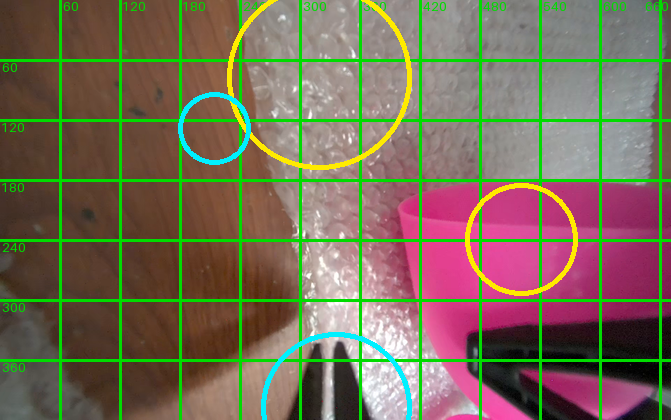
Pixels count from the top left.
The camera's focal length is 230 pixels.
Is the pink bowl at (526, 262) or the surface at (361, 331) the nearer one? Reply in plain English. In the comparison between the pink bowl at (526, 262) and the surface at (361, 331), the closer to the camera is the pink bowl at (526, 262).
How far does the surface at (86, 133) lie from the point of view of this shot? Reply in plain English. The z-distance from the camera to the surface at (86, 133) is 66 mm.
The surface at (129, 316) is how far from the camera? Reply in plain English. The estimated depth of the surface at (129, 316) from the camera is 78 mm.
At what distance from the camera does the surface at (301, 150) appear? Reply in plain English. The surface at (301, 150) is at a depth of 86 mm.
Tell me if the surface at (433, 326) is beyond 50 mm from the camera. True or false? True.
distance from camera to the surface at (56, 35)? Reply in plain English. The photo places the surface at (56, 35) at a depth of 61 mm.
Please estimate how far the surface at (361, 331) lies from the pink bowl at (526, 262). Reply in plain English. From the surface at (361, 331) to the pink bowl at (526, 262) it is 76 mm.
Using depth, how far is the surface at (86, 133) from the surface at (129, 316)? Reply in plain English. The actual distance between the surface at (86, 133) and the surface at (129, 316) is close to 54 mm.
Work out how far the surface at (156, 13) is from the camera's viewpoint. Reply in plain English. The surface at (156, 13) is at a depth of 69 mm.
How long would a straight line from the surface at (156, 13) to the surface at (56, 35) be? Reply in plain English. A straight line from the surface at (156, 13) to the surface at (56, 35) would be 25 mm long.
